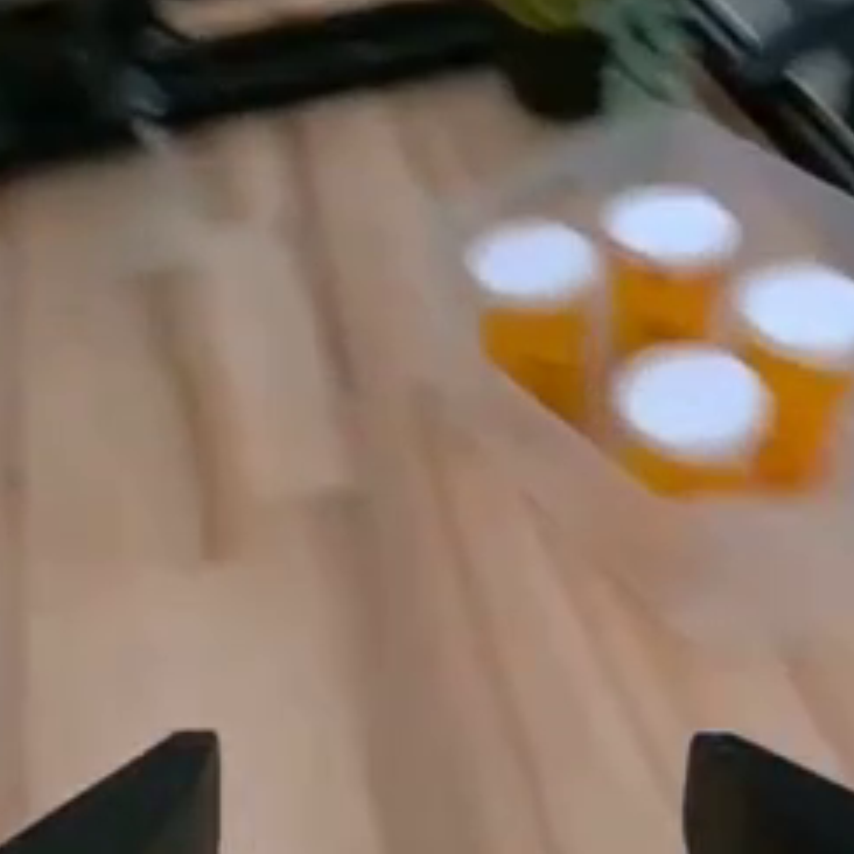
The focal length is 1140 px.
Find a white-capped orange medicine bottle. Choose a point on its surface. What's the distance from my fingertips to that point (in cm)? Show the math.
Where the fingertips would meet: at (468, 772), depth ≈ 10.9 cm
White-capped orange medicine bottle: at (533, 260), depth ≈ 40.7 cm
Forward = object depth − fingertip depth = 40.7 − 10.9 = 29.8 cm
Right of the fingertips ≈ 5.2 cm
Down from the fingertips ≈ -13.2 cm
Total distance = √(forward² + right² + down²) = √(29.8² + 5.2² + (-13.2)²) = 33.0 cm
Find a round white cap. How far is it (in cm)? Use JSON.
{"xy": [806, 309], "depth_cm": 37.1}
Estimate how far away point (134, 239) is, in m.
0.577
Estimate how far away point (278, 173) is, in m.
0.604
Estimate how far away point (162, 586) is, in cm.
41.9
